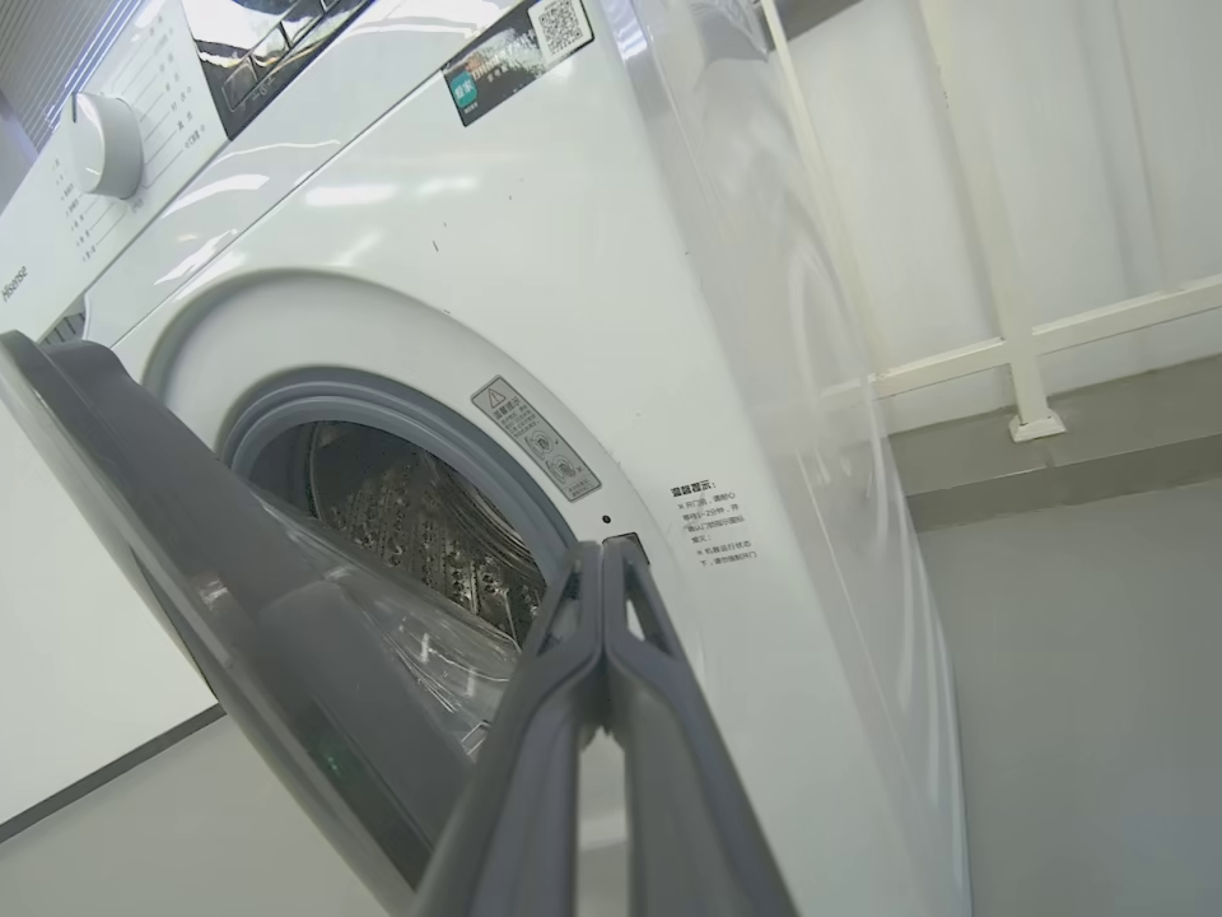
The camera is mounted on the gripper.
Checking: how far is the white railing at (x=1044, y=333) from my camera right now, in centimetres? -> About 82.1cm from the camera.
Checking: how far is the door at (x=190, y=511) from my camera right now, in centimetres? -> About 17.6cm from the camera.
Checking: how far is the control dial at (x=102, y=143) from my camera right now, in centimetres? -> About 32.0cm from the camera.
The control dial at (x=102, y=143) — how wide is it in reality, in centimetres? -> I'd estimate 3.6cm.
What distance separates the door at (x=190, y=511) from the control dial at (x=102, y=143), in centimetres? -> About 27.1cm.
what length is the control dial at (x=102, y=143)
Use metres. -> 0.051m.
